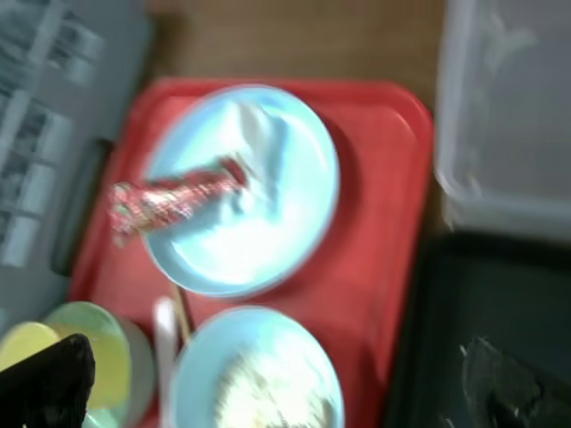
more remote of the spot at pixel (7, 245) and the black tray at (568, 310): The spot at pixel (7, 245).
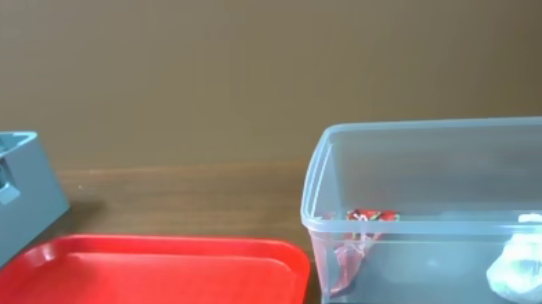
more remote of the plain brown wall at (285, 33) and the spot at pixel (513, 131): The plain brown wall at (285, 33).
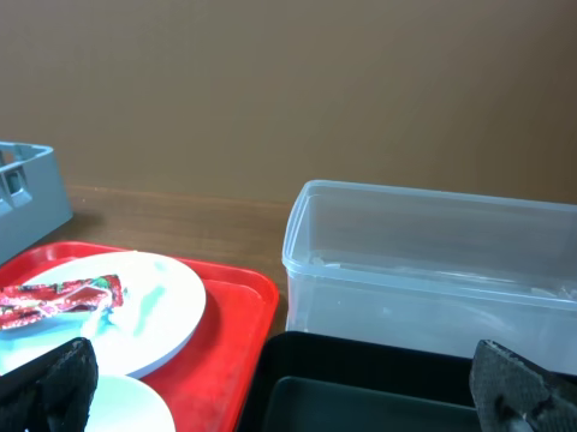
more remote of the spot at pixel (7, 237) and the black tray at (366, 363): The spot at pixel (7, 237).
